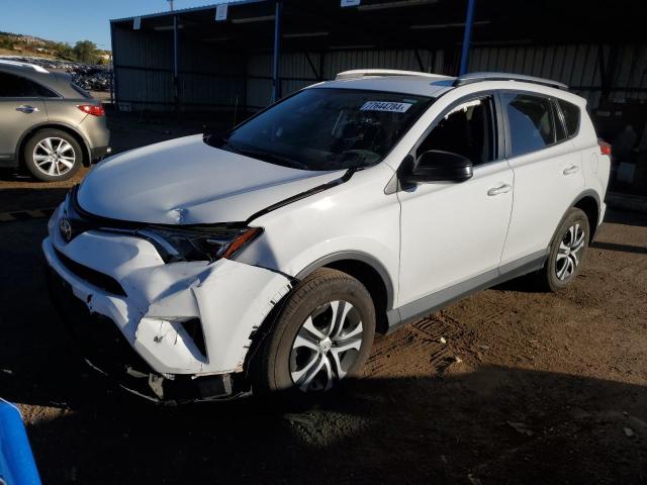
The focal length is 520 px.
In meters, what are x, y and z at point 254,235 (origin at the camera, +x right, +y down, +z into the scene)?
(-0.31, -0.03, 2.31)

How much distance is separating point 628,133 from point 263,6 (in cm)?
953

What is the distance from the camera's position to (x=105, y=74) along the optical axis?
124ft

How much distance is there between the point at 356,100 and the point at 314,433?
215cm

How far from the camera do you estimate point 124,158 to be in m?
3.33

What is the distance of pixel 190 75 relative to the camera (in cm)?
2267

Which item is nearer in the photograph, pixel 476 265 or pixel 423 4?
pixel 476 265

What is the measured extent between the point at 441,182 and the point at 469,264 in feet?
2.31

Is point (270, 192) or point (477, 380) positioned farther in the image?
point (477, 380)

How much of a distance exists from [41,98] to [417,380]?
671 cm

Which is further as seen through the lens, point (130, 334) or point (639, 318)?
point (639, 318)

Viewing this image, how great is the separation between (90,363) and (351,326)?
130cm

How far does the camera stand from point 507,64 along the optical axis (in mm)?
17094

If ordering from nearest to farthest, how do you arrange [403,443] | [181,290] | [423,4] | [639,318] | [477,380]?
[181,290] → [403,443] → [477,380] → [639,318] → [423,4]

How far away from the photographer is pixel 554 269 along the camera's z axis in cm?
431

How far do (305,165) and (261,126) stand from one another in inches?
37.4

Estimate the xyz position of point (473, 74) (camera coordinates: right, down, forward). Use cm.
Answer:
(107, -120, 371)

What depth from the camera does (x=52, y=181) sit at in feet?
24.7

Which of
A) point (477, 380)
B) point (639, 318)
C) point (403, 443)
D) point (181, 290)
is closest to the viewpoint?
point (181, 290)

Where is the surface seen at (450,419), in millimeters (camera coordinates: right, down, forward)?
(678, 948, 2775)

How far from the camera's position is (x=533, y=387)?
312 centimetres

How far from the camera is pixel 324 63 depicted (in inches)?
891

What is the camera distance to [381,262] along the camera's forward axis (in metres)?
2.76
